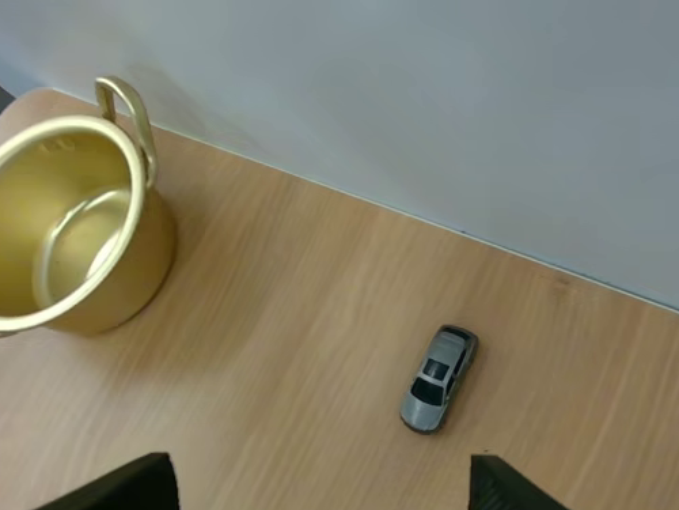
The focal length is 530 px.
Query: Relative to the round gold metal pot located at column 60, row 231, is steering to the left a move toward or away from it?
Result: Toward.
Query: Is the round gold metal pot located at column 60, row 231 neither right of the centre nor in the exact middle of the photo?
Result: Yes.
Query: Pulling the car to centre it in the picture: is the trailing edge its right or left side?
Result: Right.
